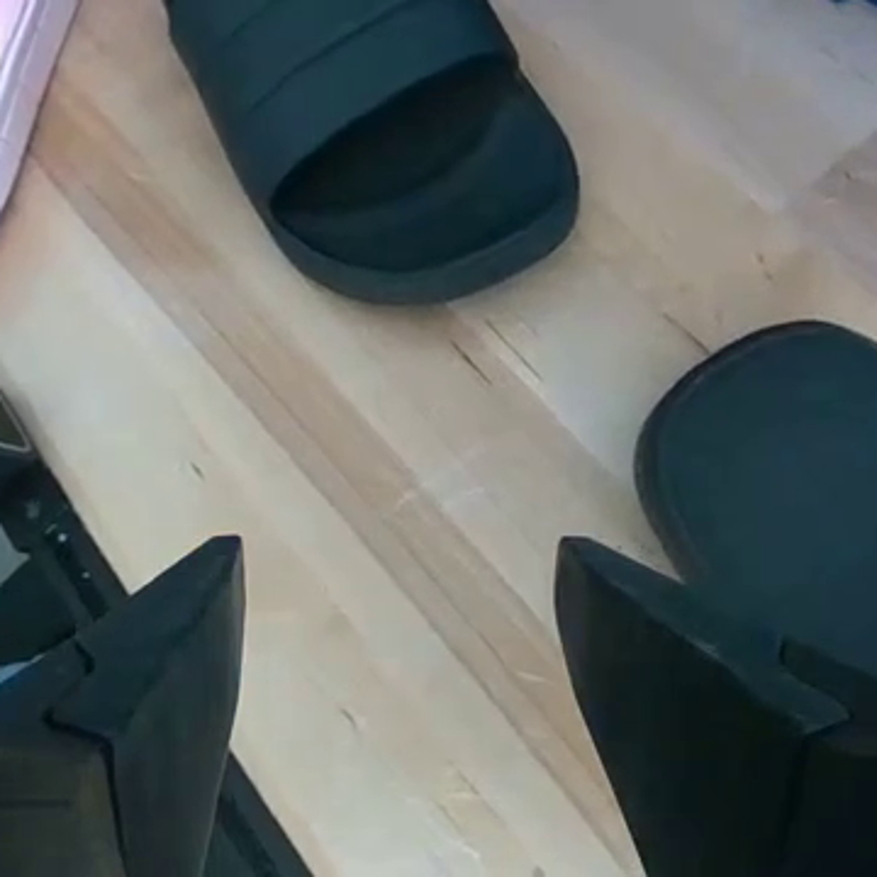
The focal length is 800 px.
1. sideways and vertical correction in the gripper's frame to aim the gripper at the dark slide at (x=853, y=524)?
11.1cm to the right; 3.0cm down
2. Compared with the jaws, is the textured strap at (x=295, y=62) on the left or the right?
Left
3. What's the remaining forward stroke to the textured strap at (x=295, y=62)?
15.7cm
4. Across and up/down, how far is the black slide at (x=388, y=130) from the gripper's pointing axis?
0.1cm to the right; 5.8cm up
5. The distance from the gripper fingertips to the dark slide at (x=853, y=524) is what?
13.6cm
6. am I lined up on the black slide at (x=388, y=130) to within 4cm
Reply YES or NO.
NO
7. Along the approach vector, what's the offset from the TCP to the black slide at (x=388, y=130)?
15.4cm
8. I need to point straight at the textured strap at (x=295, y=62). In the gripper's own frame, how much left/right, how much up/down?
2.6cm to the left; 7.7cm up
